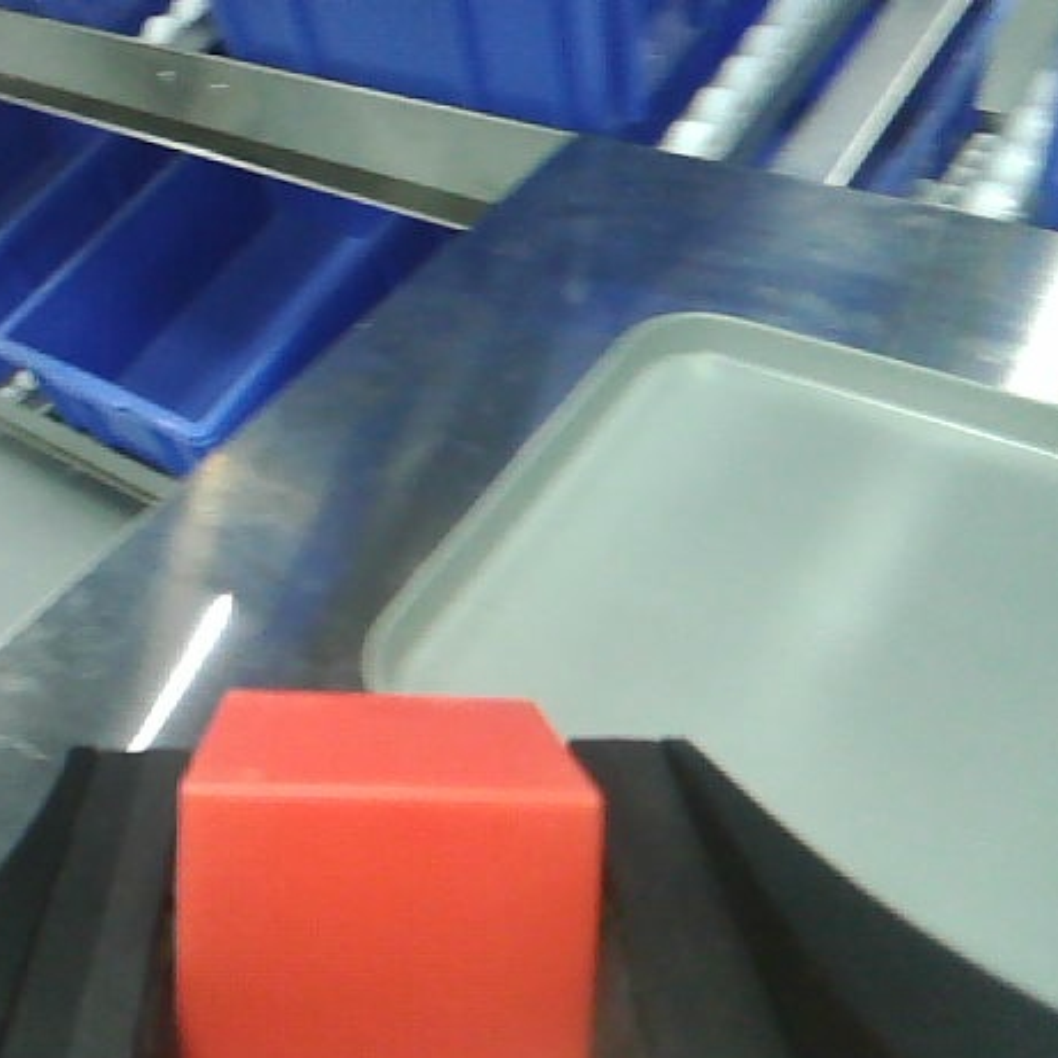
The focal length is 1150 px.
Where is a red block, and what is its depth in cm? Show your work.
Position in the image: (389, 905)
Opposite edges: (175, 896), (602, 896)
Size in the image = 602 - 175 = 427 px
Actual size ~ 3.3 cm
Distance = focal length * actual size / size in the image = 1150 * 3.3 / 427 = 8.9 cm
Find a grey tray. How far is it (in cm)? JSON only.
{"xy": [838, 597], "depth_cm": 38.0}
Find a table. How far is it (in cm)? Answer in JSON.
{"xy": [239, 554], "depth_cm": 44.2}
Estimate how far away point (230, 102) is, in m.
0.779
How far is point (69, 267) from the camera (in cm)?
130.1
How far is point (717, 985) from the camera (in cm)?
7.9
